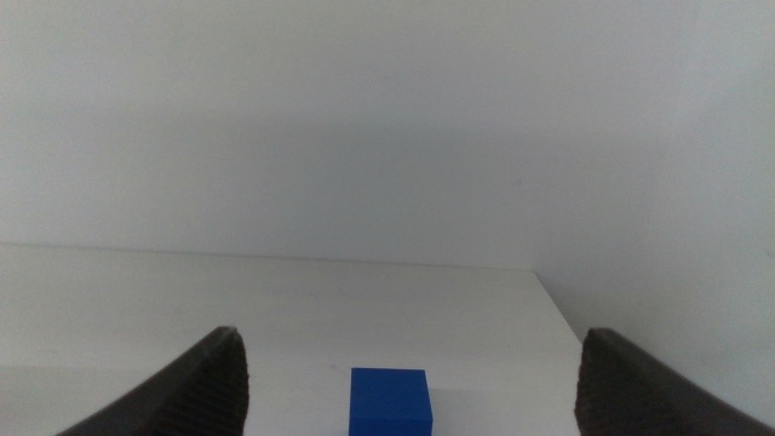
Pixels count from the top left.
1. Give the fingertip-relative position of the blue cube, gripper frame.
1 centimetre left; 15 centimetres down; 19 centimetres forward.
